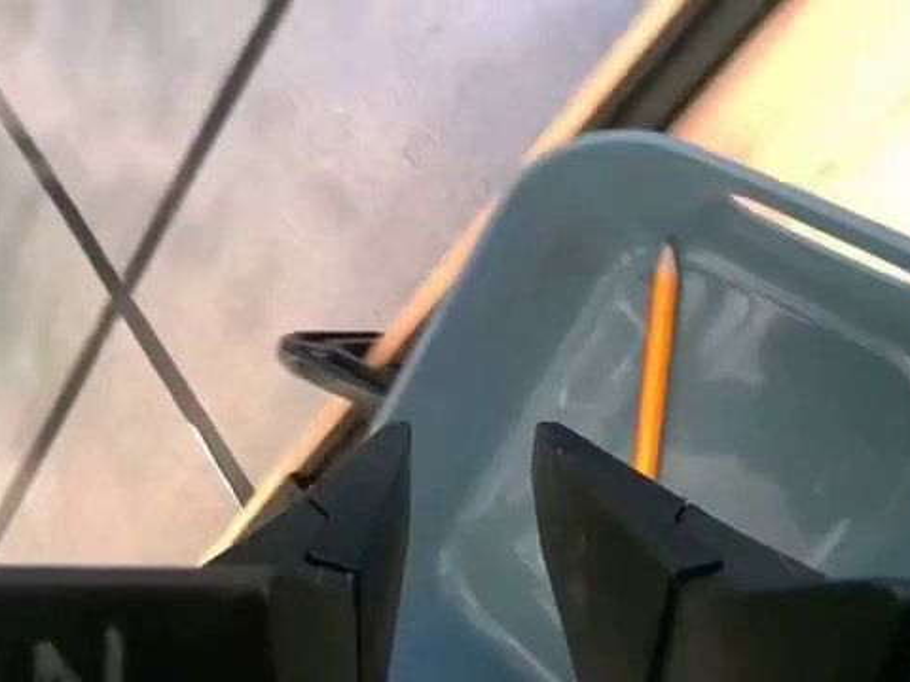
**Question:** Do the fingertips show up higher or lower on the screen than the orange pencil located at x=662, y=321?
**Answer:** lower

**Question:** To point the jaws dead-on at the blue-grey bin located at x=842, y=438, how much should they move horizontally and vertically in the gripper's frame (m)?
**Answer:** 0.122 m to the right, 0.037 m down

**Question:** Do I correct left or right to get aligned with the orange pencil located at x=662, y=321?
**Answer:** right

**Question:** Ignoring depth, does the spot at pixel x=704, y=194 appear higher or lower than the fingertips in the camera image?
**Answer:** higher

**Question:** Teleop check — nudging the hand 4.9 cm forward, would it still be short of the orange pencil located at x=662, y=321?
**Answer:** yes

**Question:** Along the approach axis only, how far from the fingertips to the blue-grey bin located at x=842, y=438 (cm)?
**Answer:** around 7.4 cm

